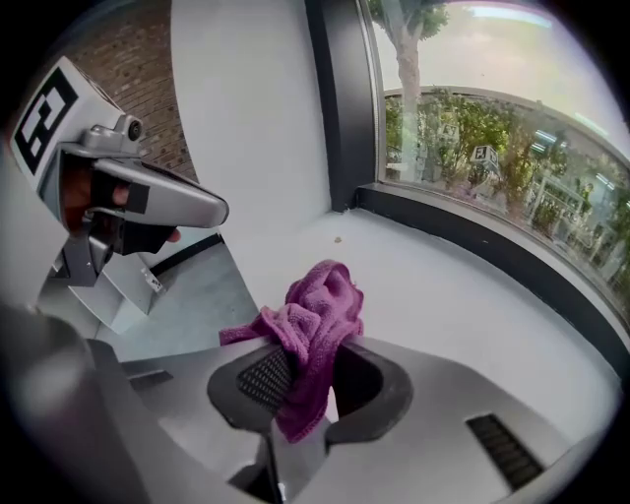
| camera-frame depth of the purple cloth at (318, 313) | 0.098 meters |
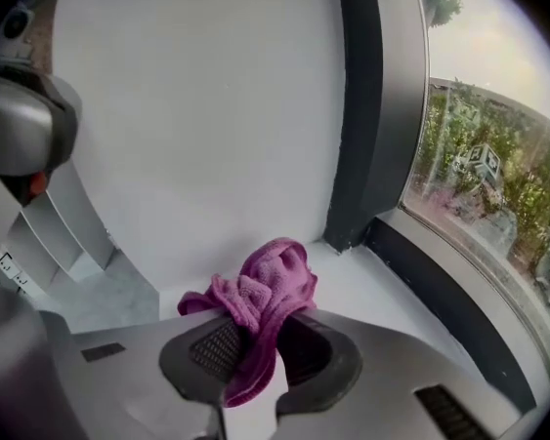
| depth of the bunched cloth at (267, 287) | 0.092 meters |
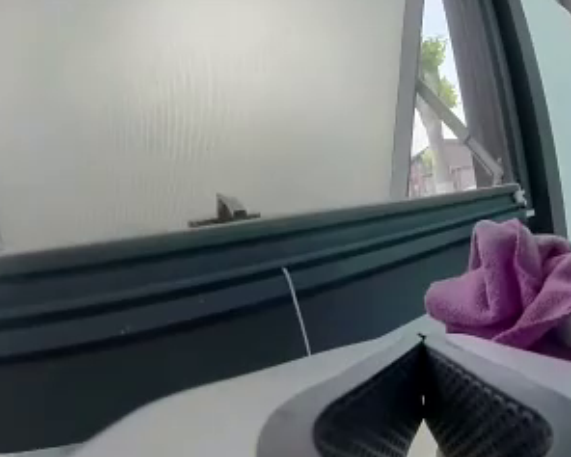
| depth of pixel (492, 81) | 0.365 meters |
